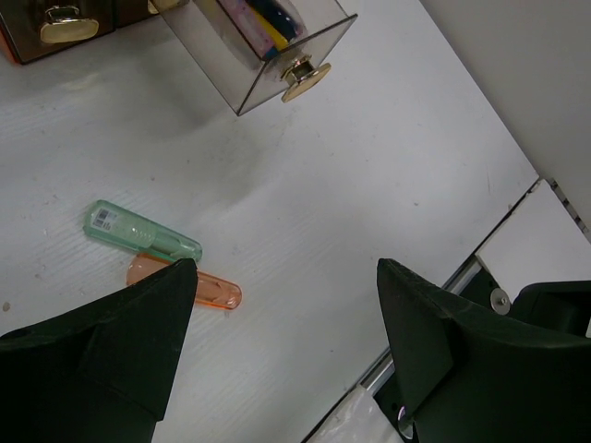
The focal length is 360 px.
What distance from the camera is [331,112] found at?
0.38 metres

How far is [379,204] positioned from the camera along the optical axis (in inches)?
14.79

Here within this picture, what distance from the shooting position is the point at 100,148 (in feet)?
0.92

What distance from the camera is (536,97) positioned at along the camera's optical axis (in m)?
0.46

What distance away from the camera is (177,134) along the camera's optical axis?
0.31 meters

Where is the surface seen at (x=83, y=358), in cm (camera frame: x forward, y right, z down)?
(7.3, -4.4, 2.7)

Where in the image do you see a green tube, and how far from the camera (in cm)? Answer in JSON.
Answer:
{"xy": [138, 232], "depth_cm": 26.4}

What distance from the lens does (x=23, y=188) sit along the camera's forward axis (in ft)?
0.83

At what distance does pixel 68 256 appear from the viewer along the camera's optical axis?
253mm

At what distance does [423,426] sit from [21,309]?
256 mm

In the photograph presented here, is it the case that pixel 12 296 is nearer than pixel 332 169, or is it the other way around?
pixel 12 296

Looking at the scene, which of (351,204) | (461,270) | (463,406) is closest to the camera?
(463,406)

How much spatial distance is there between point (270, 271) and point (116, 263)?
11.9cm

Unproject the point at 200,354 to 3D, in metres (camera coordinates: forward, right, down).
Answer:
(0.271, -0.073, 0.097)

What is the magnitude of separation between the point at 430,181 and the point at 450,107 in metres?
0.12

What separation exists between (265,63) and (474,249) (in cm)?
32.4

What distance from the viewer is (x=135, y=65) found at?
30.8cm

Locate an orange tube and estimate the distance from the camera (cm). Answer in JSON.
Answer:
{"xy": [208, 291], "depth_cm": 27.4}

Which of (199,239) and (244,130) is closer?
(199,239)
